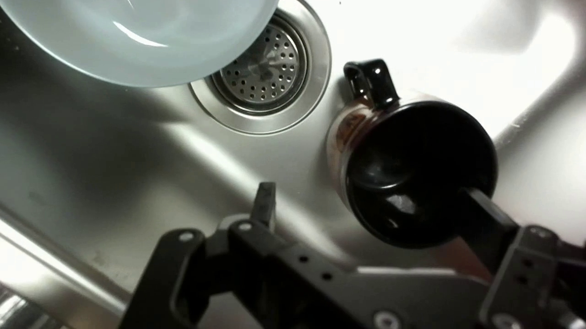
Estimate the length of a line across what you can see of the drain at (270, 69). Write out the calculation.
True span ≈ 7.6 cm
Edges: (235, 104), (301, 40)
Apparent span = √((301 - 235)² + (104 - 40)²) = 92 px
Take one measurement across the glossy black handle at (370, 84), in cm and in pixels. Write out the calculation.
True span ≈ 3.1 cm
Edges: (362, 61), (380, 109)
Apparent span = √((380 - 362)² + (109 - 61)²) = 51 px
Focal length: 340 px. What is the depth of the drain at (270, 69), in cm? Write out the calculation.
Depth = focal length × true span / apparent span = 340 × 7.6 / 92 = 28.1 cm
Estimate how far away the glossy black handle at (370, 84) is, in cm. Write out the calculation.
Depth = focal length × true span / apparent span = 340 × 3.1 / 51 = 20.7 cm
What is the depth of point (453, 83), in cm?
28.2
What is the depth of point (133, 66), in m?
0.25
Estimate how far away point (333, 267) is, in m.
0.09
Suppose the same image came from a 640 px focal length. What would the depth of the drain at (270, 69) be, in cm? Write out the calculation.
Depth = focal length × true span / apparent span = 640 × 7.6 / 92 = 52.9 cm
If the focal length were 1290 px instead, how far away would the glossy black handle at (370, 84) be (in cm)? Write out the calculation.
Depth = focal length × true span / apparent span = 1290 × 3.1 / 51 = 78.4 cm
